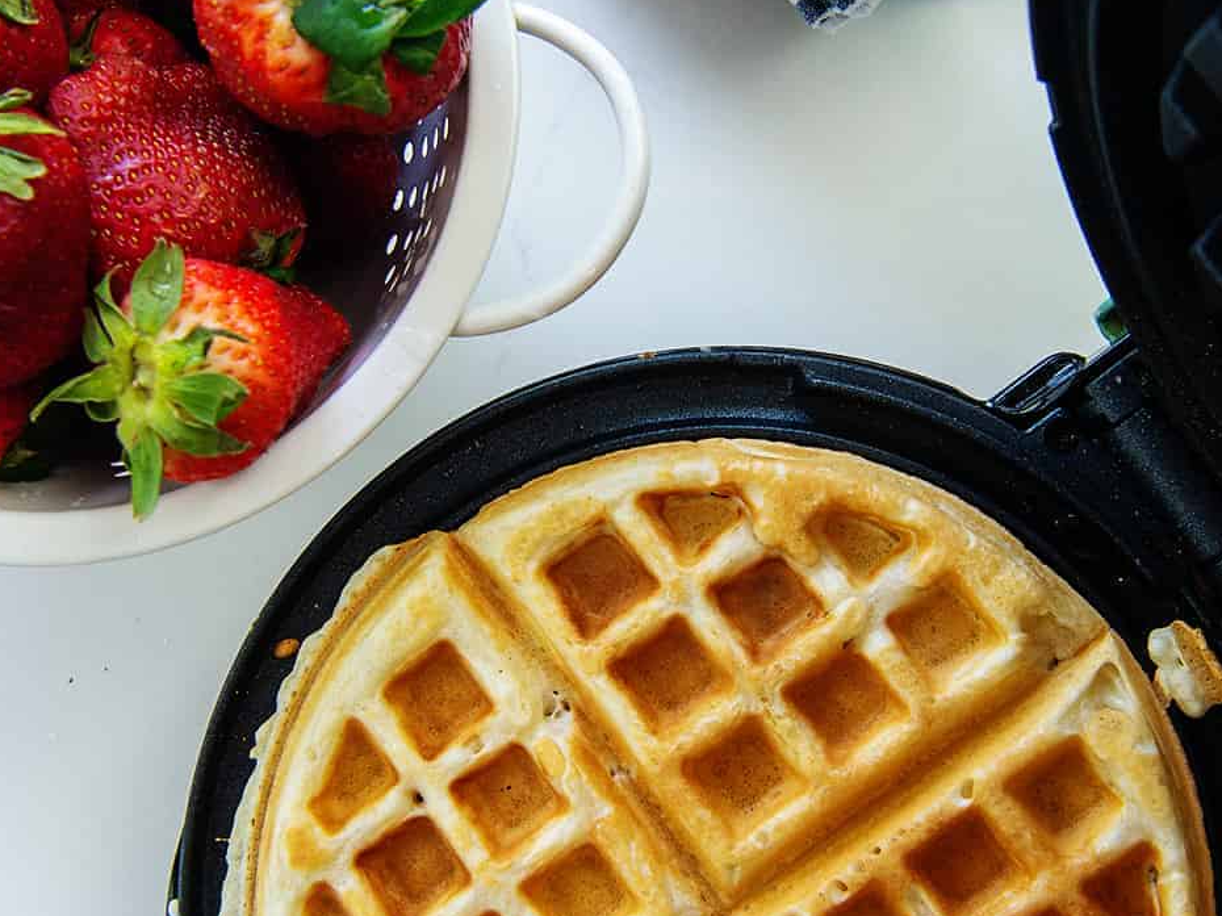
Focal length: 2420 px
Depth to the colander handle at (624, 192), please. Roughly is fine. about 453 mm
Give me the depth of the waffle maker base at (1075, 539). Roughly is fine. about 474 mm
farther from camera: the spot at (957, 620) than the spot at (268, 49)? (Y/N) Y
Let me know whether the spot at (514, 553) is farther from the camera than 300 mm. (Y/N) Y
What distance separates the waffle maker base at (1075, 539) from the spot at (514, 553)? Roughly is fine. about 110 mm
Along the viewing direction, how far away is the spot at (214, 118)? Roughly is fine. about 430 mm
